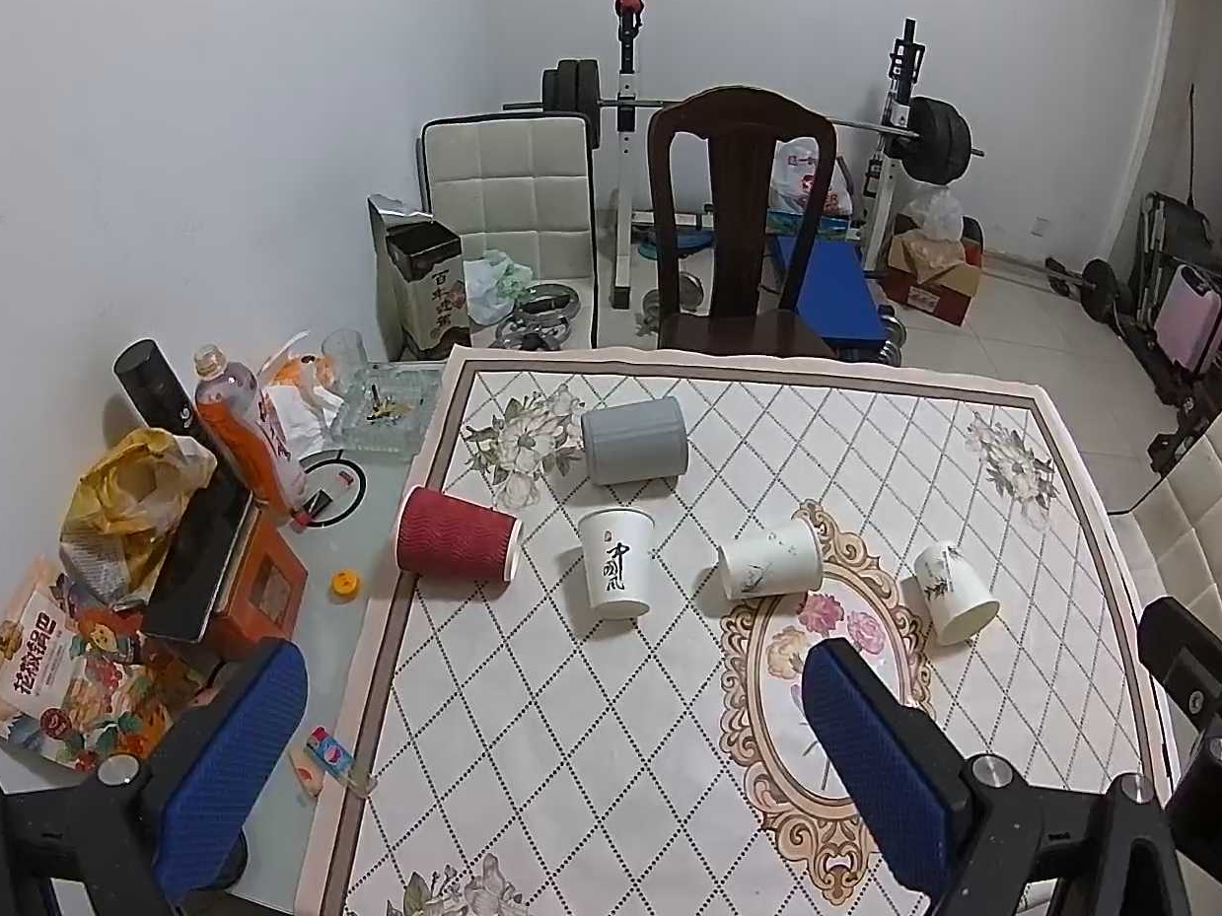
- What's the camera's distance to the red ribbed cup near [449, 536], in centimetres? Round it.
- The red ribbed cup near [449, 536] sits 56 centimetres from the camera.
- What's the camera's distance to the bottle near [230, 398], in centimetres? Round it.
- The bottle near [230, 398] sits 54 centimetres from the camera.
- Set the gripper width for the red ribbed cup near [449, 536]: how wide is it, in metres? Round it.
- The red ribbed cup near [449, 536] is roughly 0.07 metres across.
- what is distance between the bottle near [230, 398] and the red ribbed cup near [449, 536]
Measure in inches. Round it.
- The red ribbed cup near [449, 536] lies at a distance from the bottle near [230, 398] of about 10 inches.
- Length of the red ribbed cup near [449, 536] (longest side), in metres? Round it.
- At full length, the red ribbed cup near [449, 536] measures close to 0.11 metres.
